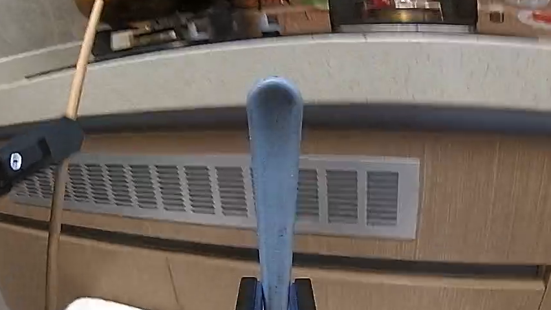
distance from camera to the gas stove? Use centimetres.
70.1 cm.
